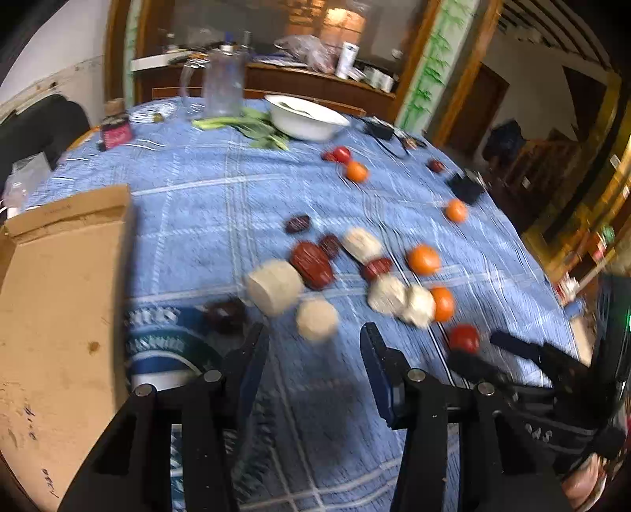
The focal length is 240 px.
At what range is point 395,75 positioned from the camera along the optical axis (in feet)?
2.438

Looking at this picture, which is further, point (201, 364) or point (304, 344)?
point (304, 344)

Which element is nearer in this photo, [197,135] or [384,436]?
[384,436]

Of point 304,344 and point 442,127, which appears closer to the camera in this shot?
point 304,344

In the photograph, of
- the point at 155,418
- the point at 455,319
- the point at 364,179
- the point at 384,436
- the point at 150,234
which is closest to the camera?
the point at 155,418

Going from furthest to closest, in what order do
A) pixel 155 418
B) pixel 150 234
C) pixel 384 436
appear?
pixel 150 234 > pixel 384 436 > pixel 155 418

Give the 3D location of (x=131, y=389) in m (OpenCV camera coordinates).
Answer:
(-0.119, 0.081, 0.108)

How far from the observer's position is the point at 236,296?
0.573 feet

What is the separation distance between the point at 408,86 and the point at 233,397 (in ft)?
3.652

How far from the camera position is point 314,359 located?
0.157 meters

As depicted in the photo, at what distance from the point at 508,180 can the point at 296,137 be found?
3304mm

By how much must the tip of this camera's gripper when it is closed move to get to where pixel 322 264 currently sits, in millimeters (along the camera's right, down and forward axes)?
(6, -36, 57)

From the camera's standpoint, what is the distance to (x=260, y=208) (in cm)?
24.3

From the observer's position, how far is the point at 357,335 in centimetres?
17.7

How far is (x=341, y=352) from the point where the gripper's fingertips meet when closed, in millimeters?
49

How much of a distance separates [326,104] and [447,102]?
0.568 m

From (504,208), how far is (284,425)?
3286 mm

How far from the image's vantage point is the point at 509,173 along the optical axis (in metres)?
2.160

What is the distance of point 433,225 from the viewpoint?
284mm

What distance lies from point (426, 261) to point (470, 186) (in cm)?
29.3

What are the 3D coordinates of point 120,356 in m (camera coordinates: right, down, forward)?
(-0.127, 0.060, 0.112)

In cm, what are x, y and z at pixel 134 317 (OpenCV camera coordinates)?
(-13.3, 3.9, 14.0)

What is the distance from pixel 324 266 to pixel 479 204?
0.431m

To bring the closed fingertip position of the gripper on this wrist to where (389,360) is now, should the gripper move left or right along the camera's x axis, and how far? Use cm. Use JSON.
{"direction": "right", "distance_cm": 2.8}

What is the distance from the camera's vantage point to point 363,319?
0.618ft

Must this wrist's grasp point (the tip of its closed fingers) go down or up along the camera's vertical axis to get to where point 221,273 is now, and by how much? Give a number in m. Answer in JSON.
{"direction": "up", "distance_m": 0.028}

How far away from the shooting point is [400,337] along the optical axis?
0.607 ft
